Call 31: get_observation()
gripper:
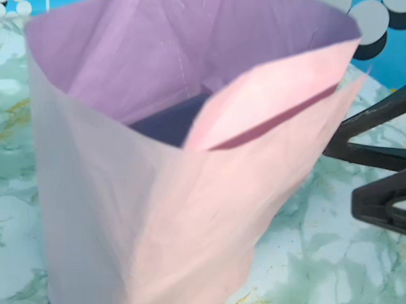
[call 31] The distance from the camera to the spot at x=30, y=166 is 11.5 inches.
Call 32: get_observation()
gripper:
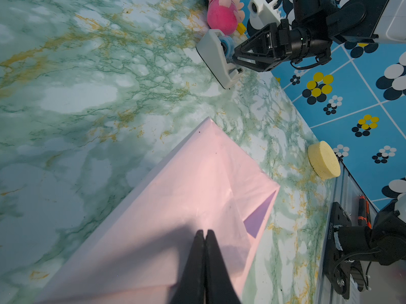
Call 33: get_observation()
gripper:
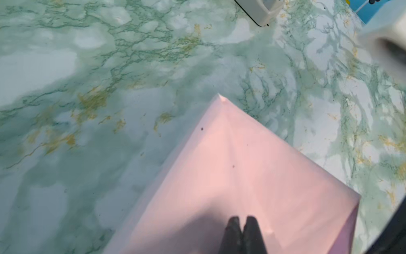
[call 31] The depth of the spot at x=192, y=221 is 4.3 inches.
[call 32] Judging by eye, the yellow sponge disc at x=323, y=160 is 18.1 inches from the camera.
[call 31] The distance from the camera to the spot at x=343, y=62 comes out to 5.7 inches.
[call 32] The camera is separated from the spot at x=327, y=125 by 23.1 inches.
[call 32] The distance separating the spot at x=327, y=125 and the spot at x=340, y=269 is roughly 16.3 inches.
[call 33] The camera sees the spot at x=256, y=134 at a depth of 4.8 inches.
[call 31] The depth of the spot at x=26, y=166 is 11.5 inches.
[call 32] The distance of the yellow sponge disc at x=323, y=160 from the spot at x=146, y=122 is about 18.2 inches.
